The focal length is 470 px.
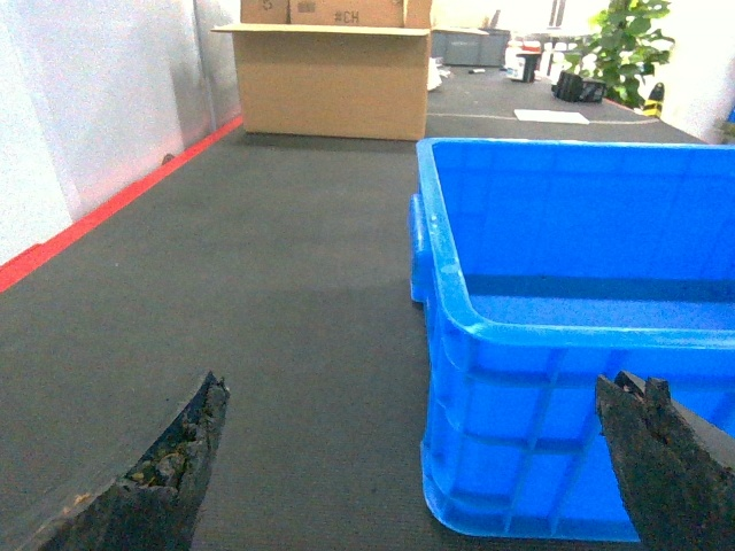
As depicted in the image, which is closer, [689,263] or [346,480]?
[346,480]

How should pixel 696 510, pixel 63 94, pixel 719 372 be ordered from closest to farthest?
pixel 696 510
pixel 719 372
pixel 63 94

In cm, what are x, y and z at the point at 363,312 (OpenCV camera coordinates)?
(-1.7, 2.9, 51.2)

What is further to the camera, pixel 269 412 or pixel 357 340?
pixel 357 340

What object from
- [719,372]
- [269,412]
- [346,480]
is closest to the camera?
[719,372]

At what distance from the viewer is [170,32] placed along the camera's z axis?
39.87 inches

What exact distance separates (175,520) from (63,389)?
0.412 metres

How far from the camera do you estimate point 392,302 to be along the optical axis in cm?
53.2

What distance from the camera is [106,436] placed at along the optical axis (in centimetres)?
36.4

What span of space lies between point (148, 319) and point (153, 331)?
0.99 inches

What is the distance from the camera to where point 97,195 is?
2.567 ft

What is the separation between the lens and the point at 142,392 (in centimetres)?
40.4

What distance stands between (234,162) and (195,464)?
100.5 cm

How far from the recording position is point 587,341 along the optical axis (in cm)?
20.9

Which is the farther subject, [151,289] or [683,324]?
[151,289]

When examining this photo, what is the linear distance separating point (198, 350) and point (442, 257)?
0.289m

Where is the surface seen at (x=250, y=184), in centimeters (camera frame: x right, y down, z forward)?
(-24.3, -19.5, 88.4)

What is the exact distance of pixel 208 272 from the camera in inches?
23.08

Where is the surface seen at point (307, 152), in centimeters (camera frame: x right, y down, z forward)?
(-16.8, -31.8, 109.5)

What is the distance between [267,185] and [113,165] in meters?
0.269

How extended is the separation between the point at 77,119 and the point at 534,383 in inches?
31.84

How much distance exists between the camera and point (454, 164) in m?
0.491

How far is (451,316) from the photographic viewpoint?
0.728 ft
